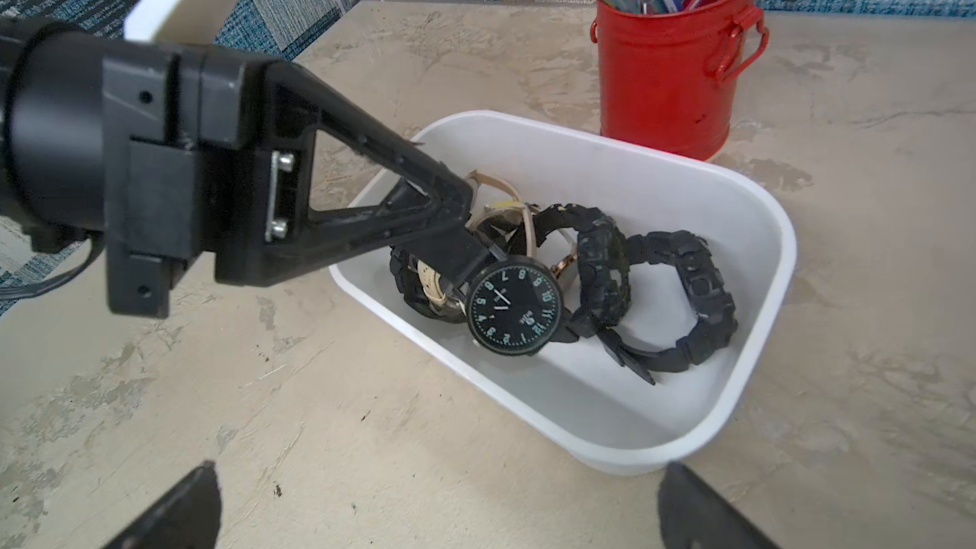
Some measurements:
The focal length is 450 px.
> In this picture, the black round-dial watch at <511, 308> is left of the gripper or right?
Right, that's it.
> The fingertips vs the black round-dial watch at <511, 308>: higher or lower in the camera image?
In the camera image, the fingertips appear lower than the black round-dial watch at <511, 308>.
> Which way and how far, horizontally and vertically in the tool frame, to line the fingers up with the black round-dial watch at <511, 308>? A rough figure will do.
It's 3 centimetres right and 3 centimetres down.
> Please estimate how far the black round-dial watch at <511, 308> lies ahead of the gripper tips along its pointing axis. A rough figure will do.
Around 11 centimetres forward.
